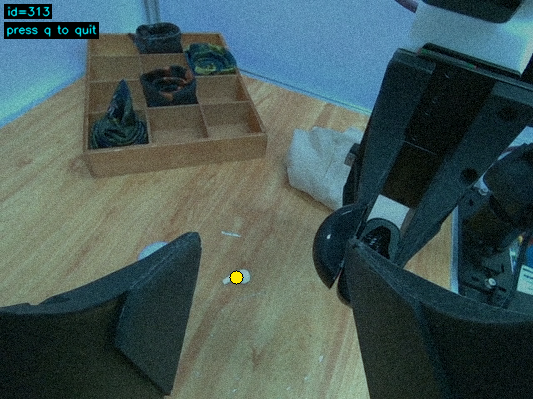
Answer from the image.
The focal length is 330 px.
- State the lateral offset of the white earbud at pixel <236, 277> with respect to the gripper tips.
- left 0.044 meters
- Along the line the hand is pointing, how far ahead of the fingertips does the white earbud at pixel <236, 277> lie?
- ~0.099 meters
